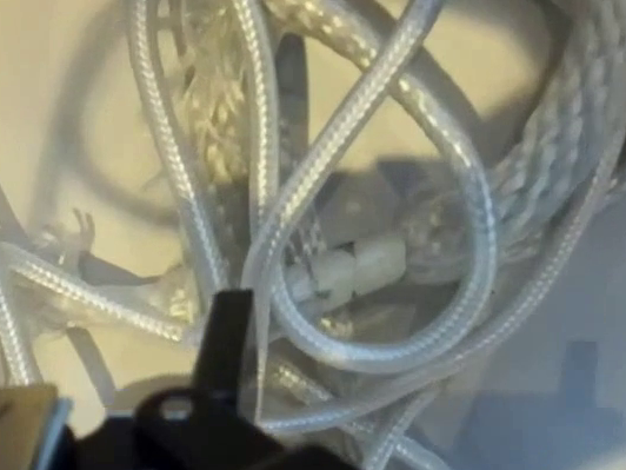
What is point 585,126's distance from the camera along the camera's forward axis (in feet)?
0.635

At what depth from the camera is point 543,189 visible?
19.7 cm

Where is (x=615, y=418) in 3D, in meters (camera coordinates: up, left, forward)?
(-0.050, -0.083, 0.234)

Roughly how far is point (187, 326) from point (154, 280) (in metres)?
0.017

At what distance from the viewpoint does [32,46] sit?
0.228 m

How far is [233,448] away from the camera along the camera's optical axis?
107 millimetres

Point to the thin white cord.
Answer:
(264, 111)

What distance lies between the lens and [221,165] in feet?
0.700

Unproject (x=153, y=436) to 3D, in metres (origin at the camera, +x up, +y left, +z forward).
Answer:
(-0.026, 0.020, 0.111)

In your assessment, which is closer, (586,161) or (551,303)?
(586,161)

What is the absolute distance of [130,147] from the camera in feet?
0.759

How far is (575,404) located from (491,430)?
0.079 ft

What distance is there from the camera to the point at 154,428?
113 mm

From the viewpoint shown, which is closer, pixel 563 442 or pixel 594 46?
pixel 594 46

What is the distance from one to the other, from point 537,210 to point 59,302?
13.2 cm

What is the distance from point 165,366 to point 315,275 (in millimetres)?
67

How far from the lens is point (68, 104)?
231 mm
